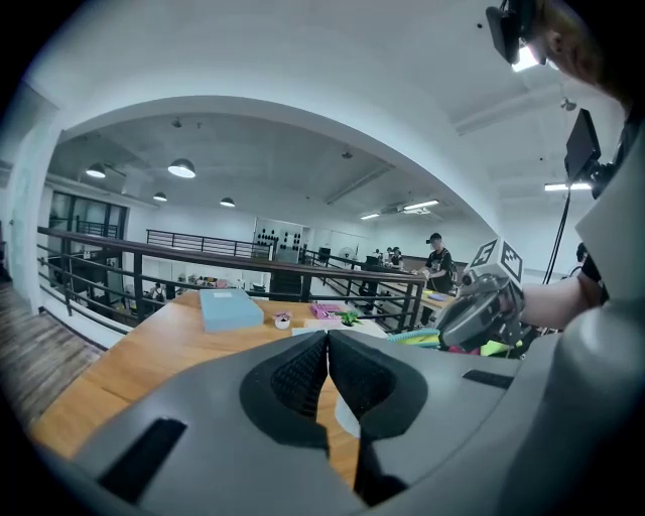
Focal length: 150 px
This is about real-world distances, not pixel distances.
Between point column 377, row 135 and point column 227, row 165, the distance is 17 feet.
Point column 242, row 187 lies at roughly 18 feet from the camera.
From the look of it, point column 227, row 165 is 13 feet from the camera.
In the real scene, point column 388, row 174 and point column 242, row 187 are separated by 18 feet, point to point.
